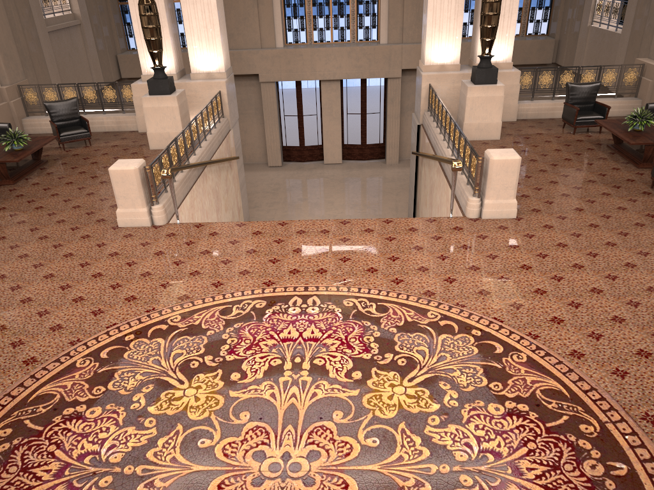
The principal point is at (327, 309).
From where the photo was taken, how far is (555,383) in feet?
15.0

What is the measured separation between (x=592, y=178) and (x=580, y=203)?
1119 millimetres

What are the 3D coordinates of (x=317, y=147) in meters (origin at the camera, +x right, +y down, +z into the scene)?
(-0.32, -5.53, 19.22)

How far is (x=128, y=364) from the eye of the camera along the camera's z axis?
499 centimetres

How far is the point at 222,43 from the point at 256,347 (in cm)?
857

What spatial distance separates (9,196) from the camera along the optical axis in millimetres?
8835

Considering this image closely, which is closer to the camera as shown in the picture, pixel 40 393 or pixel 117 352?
pixel 40 393

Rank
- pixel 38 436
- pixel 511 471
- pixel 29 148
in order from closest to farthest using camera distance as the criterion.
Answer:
1. pixel 511 471
2. pixel 38 436
3. pixel 29 148

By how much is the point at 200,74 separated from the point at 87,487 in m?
9.85

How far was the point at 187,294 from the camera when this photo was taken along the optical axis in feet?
19.7

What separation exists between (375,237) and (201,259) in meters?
2.16

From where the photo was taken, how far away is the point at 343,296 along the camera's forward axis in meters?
5.87

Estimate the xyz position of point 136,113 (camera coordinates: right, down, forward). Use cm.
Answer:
(-397, -410, 1173)

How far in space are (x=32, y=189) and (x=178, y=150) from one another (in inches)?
102

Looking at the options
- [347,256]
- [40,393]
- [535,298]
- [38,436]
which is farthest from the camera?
[347,256]

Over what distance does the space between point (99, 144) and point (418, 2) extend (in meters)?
10.7

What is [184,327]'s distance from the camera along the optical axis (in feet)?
18.0

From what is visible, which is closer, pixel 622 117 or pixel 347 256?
pixel 347 256

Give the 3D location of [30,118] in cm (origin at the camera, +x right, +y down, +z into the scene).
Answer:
(-634, -408, 1203)

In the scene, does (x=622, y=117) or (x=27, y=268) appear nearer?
(x=27, y=268)

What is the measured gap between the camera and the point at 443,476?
12.5ft

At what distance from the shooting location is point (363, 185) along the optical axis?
56.7 feet

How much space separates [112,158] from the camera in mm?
10374
